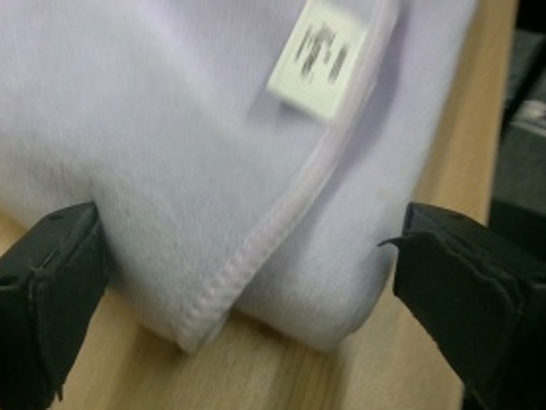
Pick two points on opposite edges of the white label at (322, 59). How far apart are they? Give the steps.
Actual size: about 1.6 cm
Edge pixels: (288, 42), (350, 73)
Size in the image = sqrt((350 - 288)^2 + (73 - 42)^2) = 69 px
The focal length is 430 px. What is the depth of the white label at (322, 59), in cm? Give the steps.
Distance = focal length * actual size / size in the image = 430 * 1.6 / 69 = 10.0 cm
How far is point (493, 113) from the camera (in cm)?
16.8
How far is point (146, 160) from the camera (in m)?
0.092
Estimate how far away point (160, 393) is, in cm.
11.4
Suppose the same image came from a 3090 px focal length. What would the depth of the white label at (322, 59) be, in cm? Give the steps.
Distance = focal length * actual size / size in the image = 3090 * 1.6 / 69 = 71.7 cm
